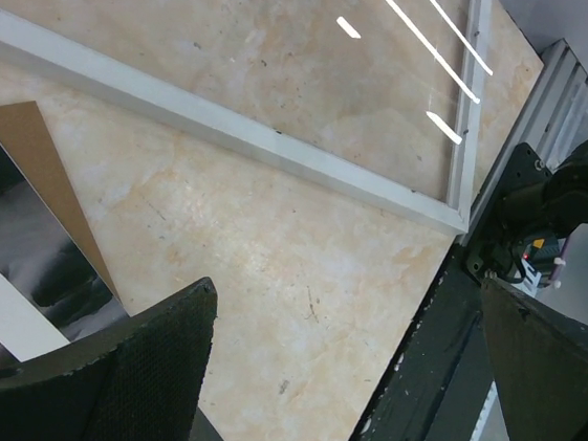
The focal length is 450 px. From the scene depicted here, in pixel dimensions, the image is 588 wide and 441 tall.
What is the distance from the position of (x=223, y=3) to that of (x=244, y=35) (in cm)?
3.0

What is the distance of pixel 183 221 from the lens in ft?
1.142

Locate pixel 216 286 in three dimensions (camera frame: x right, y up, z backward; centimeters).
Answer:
(-5.7, -5.0, -35.0)

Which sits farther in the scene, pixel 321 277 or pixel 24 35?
pixel 321 277

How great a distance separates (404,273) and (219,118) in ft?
0.723

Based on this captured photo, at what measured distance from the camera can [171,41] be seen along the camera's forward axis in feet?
1.205

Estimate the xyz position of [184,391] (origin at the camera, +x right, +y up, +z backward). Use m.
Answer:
(-0.028, -0.045, -0.122)

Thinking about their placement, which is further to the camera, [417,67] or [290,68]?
[417,67]

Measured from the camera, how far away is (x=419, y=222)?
44.0 cm

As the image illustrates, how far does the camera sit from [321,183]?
1.305 ft

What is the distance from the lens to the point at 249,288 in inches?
14.21

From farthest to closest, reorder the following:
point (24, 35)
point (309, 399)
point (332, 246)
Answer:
point (332, 246)
point (309, 399)
point (24, 35)

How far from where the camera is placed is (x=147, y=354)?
10.0 cm

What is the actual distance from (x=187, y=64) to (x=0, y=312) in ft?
0.706

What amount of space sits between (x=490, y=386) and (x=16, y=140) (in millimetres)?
458

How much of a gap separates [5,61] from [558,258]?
22.48 inches

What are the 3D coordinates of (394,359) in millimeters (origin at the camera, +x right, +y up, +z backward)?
(94, -129, -409)

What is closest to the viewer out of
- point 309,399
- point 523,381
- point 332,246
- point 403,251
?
point 523,381

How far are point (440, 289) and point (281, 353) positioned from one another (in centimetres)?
18.1

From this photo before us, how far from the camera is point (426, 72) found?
0.487m

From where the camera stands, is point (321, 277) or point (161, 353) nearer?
point (161, 353)

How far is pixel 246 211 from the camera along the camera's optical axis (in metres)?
0.371

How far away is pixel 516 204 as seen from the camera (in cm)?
46.4
